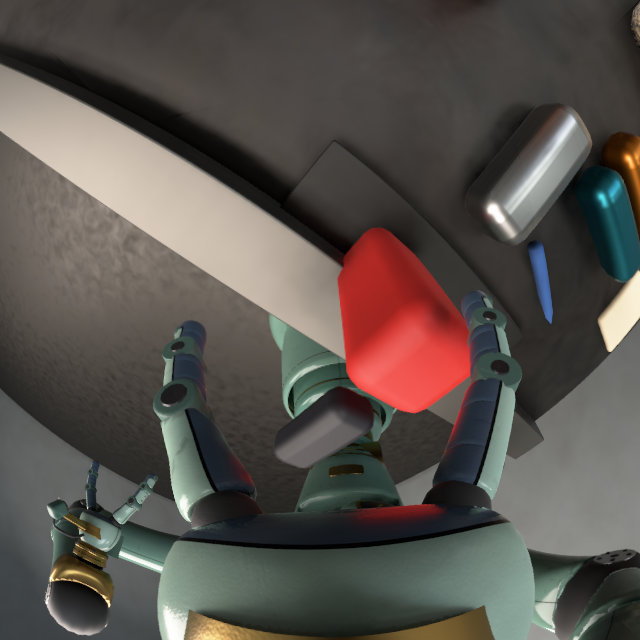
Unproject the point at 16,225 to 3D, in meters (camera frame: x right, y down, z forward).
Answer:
(-1.616, -0.503, 0.816)

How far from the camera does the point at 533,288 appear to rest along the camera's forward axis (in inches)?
8.89

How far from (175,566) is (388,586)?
2.8cm

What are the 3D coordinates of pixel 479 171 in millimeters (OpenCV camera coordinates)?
(122, -114, 172)

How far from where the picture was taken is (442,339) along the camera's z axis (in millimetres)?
96

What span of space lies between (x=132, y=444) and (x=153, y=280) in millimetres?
1653

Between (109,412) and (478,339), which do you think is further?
(109,412)

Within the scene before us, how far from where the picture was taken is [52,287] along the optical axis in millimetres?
1030

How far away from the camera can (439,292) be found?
0.390 ft

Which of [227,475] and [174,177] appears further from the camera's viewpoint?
[174,177]

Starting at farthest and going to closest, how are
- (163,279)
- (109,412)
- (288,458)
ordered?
(109,412)
(163,279)
(288,458)

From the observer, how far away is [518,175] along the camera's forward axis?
133 millimetres

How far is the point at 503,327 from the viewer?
0.225 ft

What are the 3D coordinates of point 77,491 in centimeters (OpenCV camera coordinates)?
(-255.6, 180.8, 180.3)

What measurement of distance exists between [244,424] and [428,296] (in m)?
1.635

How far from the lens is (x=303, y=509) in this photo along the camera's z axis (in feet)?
1.331

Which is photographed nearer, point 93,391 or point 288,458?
point 288,458

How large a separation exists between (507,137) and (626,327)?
347mm

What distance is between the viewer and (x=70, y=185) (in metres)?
0.768

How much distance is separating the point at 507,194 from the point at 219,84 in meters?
0.207

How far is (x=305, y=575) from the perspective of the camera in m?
0.021

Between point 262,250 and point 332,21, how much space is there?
175 millimetres

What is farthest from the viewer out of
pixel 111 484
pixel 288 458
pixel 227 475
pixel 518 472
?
pixel 111 484
